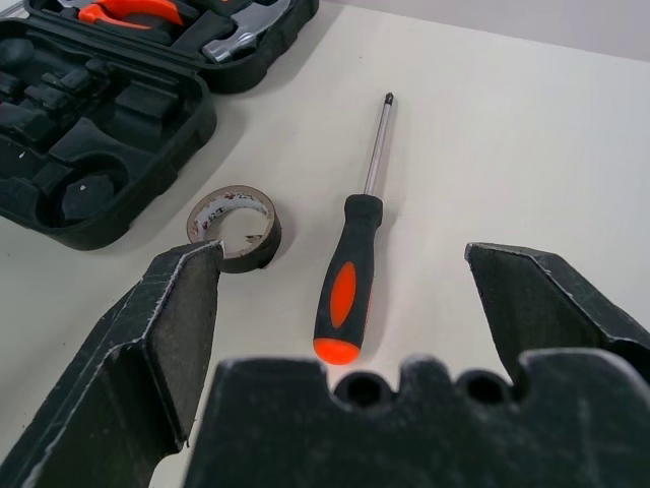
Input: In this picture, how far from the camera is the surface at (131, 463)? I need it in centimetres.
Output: The surface at (131, 463) sits about 5.9 centimetres away.
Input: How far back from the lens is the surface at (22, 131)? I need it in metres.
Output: Looks like 0.270 metres.
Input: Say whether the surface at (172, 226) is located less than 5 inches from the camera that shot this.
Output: no
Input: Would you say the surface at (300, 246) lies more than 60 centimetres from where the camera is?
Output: no
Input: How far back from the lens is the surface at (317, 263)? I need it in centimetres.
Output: It's 22.7 centimetres away.
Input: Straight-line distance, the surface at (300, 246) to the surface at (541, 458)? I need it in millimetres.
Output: I get 195 millimetres.
